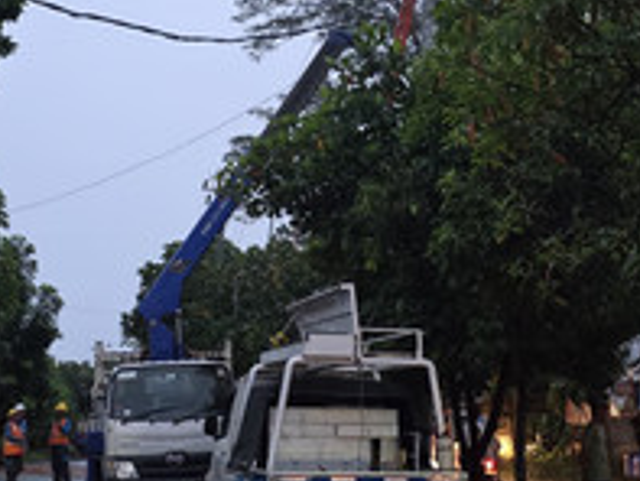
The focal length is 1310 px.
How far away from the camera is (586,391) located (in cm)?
1654

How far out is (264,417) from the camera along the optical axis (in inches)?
550

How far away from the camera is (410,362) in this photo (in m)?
13.4

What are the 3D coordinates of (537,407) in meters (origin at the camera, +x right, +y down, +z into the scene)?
(5.60, 4.27, 33.87)

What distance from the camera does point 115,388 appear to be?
19.4 m

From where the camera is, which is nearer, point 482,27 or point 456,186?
point 482,27

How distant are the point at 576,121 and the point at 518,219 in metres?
2.92

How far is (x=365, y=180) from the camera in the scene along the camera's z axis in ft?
53.4

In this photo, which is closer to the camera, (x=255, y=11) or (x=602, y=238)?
(x=602, y=238)

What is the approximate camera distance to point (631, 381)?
30.6 m

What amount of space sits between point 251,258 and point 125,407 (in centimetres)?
3990

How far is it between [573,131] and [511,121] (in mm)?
865

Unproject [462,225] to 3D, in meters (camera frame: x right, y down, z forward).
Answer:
(1.49, -0.16, 13.60)

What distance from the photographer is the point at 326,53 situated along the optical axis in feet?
71.9

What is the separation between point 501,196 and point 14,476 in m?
21.1

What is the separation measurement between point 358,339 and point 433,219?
2779mm

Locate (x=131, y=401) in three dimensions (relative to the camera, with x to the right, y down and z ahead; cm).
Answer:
(-275, 234, 1930)

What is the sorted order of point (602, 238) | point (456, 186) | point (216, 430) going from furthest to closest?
1. point (216, 430)
2. point (456, 186)
3. point (602, 238)

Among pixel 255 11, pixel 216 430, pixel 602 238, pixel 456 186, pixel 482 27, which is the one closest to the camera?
pixel 482 27

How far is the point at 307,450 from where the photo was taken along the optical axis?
14.0m

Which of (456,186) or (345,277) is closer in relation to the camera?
(456,186)

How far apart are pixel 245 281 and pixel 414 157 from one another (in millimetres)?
42393

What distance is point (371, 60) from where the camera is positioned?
56.5ft
